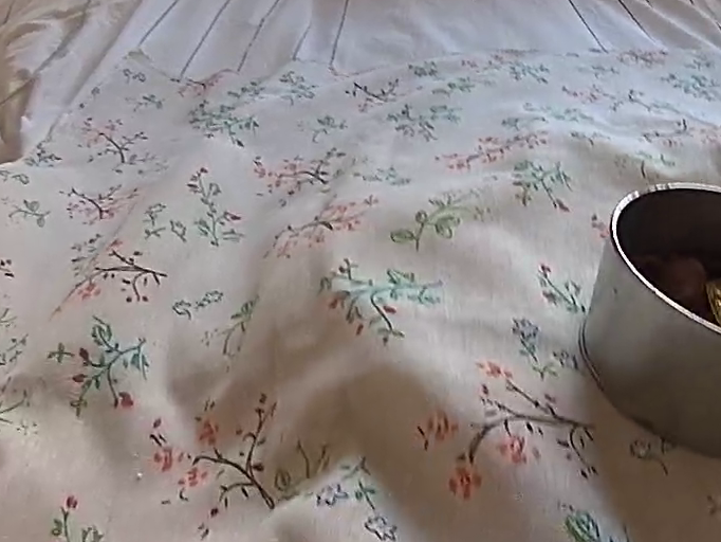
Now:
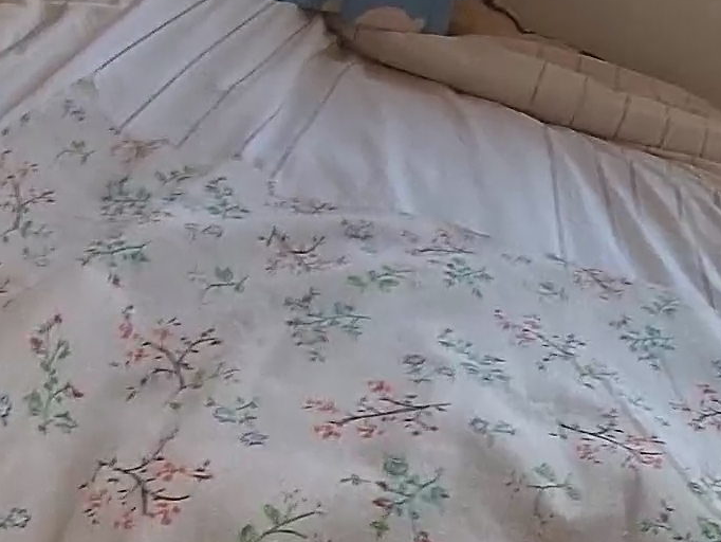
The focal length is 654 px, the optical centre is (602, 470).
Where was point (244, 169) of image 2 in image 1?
[305, 64]
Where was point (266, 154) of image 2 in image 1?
[316, 54]
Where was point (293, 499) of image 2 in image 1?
[449, 193]
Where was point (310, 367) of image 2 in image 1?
[428, 143]
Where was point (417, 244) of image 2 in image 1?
[476, 66]
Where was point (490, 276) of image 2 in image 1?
[548, 69]
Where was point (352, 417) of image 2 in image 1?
[475, 156]
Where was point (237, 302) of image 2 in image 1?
[345, 132]
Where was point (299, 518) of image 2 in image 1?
[459, 201]
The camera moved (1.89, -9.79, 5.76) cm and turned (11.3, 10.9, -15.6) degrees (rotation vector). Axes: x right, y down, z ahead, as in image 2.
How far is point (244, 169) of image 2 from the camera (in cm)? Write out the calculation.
Same point in image 1: (305, 64)
Lens distortion: too large to triangulate
Depth ≈ 37.8 cm
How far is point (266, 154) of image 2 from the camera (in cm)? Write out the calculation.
Same point in image 1: (316, 54)
Lens distortion: too large to triangulate
Depth ≈ 41.4 cm
